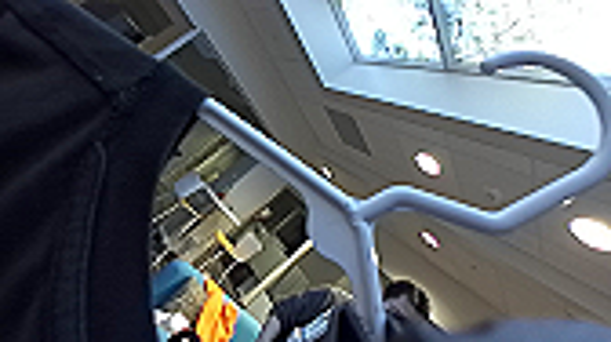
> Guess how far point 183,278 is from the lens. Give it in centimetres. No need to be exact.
200 cm
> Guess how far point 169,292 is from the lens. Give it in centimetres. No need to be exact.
197 cm
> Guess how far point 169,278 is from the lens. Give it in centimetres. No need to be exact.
199 cm
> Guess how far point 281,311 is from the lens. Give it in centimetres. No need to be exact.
148 cm
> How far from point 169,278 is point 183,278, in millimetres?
86 mm
